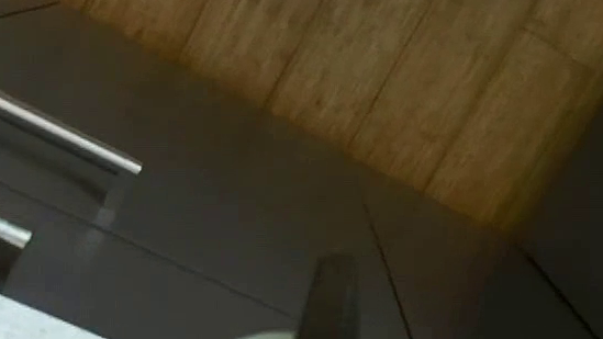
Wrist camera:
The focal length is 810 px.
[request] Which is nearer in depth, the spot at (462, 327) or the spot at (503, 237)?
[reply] I'd say the spot at (462, 327).
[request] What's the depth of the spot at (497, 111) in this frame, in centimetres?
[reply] The camera is 118.7 cm from the spot at (497, 111).
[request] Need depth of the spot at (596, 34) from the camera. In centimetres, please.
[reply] Estimated at 115.9 cm.
